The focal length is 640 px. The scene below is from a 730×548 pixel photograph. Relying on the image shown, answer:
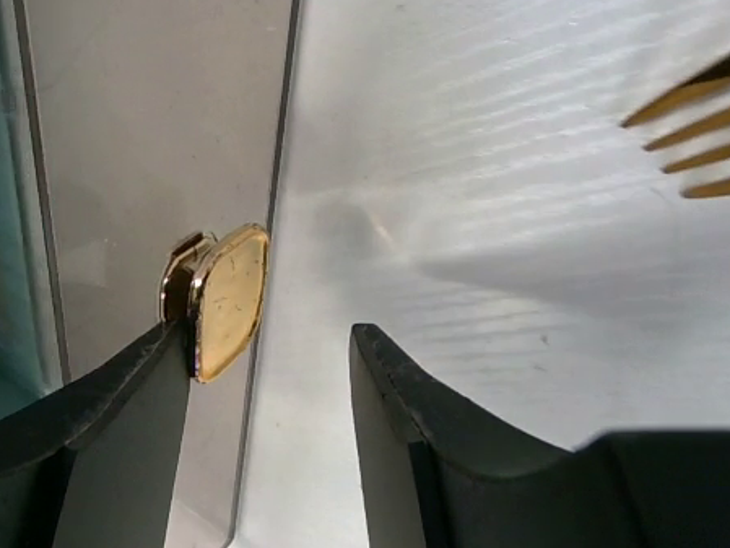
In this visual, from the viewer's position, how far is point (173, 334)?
0.13 meters

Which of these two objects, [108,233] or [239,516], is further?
[239,516]

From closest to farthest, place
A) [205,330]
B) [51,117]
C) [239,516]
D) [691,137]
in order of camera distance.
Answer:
1. [691,137]
2. [205,330]
3. [51,117]
4. [239,516]

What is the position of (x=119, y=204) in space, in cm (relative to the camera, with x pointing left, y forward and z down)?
(8.4, 20.9, -2.4)

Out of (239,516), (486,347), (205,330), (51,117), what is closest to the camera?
(205,330)

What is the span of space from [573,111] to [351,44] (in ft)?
0.16

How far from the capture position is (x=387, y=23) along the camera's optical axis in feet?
0.44

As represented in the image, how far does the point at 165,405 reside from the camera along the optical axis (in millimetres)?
118

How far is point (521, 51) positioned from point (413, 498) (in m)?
0.09

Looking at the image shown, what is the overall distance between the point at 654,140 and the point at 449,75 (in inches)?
1.62

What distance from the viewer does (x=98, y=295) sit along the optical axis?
0.24 meters

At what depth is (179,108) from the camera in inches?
6.92

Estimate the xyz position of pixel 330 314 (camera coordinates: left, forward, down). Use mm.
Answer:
(10, 182, 12)

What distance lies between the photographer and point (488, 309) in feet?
0.51

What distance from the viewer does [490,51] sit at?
0.419ft

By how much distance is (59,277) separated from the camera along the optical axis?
0.25m

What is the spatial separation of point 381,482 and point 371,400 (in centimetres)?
1.5

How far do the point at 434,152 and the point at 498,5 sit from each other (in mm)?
33

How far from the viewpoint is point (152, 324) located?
0.23 meters

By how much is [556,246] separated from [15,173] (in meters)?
0.20

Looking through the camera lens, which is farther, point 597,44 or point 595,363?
point 595,363

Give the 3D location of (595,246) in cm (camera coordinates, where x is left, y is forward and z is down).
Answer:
(-4.7, 13.6, -0.6)

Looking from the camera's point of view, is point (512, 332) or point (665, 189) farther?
point (512, 332)
